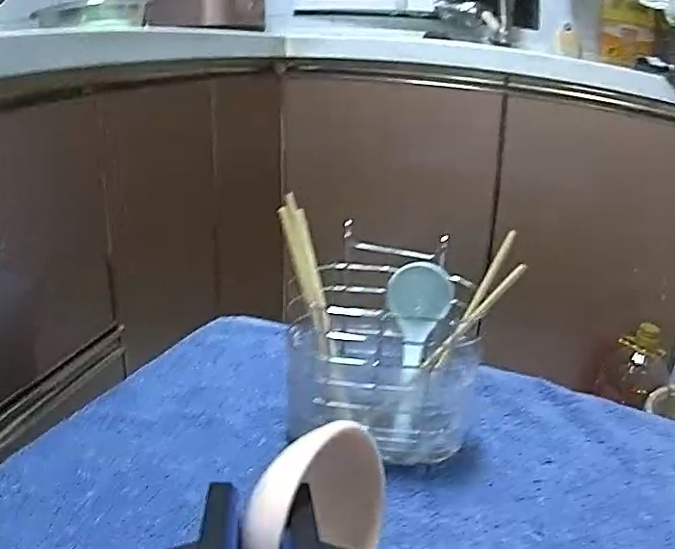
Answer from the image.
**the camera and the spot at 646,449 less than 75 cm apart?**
Yes.

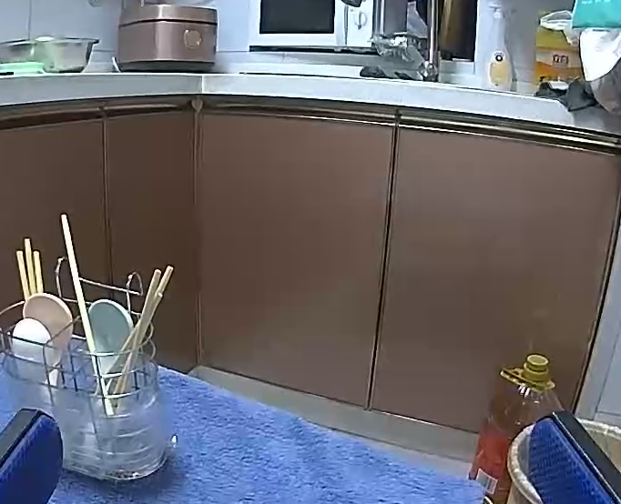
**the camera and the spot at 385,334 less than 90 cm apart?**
No.

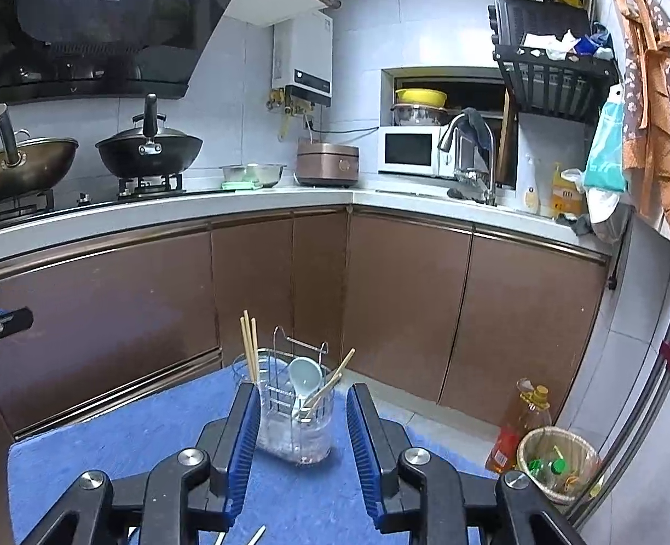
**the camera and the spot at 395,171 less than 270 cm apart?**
Yes.

